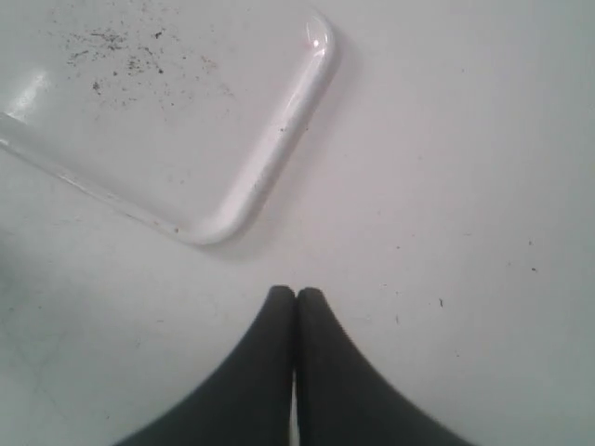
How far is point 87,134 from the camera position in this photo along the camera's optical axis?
0.310 meters

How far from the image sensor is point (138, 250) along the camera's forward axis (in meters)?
0.303

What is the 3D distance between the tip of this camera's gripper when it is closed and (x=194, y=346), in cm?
19.8

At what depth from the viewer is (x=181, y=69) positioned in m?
0.327

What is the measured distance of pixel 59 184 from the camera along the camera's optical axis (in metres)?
0.304

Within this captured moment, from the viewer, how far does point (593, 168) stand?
36.1cm

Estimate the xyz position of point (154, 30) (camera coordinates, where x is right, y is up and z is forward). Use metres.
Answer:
(-0.101, 0.124, 0.330)

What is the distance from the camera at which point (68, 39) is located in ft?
1.051

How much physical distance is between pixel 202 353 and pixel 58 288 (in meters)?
0.100

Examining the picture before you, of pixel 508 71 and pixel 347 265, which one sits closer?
pixel 347 265

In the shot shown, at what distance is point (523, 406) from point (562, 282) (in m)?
0.094

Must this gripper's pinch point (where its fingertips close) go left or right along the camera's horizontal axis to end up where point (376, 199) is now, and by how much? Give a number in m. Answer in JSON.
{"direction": "right", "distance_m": 0.058}

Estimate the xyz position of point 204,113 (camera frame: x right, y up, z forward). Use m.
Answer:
(-0.065, 0.063, 0.324)

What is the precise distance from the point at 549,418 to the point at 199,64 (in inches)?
13.77

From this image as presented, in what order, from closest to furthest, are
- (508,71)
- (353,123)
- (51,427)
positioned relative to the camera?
(51,427) → (353,123) → (508,71)

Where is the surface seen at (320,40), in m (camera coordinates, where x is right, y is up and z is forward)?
(0.018, 0.121, 0.342)

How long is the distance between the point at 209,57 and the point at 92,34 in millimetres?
81

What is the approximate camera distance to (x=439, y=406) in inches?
12.27

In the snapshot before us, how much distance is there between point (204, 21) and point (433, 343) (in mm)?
281

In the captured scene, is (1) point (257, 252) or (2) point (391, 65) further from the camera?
(2) point (391, 65)

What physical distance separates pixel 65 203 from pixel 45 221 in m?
0.016

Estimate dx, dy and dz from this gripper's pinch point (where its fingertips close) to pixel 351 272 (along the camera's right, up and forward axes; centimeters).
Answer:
(3.9, -1.6, 20.0)

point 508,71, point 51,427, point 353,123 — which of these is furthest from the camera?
point 508,71

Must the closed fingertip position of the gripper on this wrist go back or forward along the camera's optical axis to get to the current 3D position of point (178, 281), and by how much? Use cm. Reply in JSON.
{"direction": "forward", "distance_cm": 18.3}

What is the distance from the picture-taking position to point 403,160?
341mm

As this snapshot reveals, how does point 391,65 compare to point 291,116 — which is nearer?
point 291,116

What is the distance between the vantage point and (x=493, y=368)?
32.1 cm
